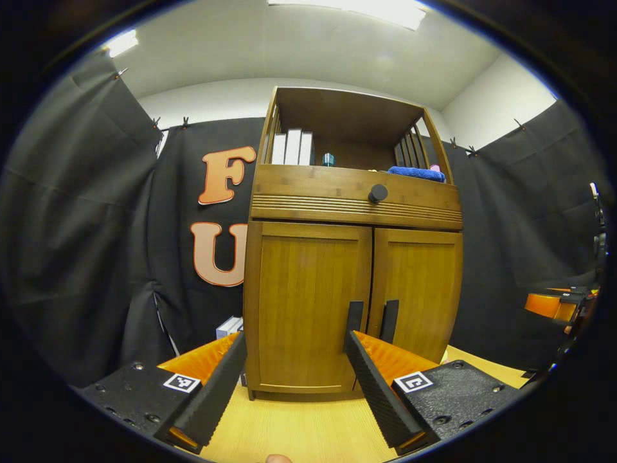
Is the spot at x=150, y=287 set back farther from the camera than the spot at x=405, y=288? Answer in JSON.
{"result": true}

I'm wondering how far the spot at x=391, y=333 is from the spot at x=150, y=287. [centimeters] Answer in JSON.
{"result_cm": 104.2}

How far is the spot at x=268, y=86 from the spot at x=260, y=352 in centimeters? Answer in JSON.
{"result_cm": 220.8}

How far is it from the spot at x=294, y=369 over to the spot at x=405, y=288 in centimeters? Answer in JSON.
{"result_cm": 35.9}

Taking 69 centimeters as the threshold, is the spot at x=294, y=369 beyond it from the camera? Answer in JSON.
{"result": false}

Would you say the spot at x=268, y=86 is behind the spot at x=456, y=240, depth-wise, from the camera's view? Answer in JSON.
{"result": true}

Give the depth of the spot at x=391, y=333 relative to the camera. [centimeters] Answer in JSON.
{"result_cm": 38.8}

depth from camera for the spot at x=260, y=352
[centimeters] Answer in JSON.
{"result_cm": 40.6}

